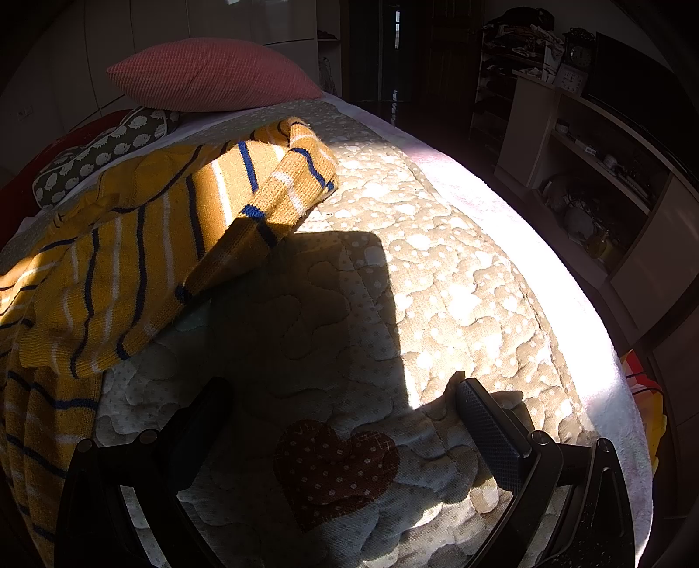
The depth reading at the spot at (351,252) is 5.5in.
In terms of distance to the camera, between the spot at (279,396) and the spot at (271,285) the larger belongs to the spot at (271,285).
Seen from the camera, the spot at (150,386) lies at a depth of 3.9in.
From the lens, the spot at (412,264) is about 5.4in away.
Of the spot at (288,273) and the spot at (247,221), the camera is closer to the spot at (247,221).
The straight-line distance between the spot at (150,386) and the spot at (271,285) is 3.2in.
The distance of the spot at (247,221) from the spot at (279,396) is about 2.9in.
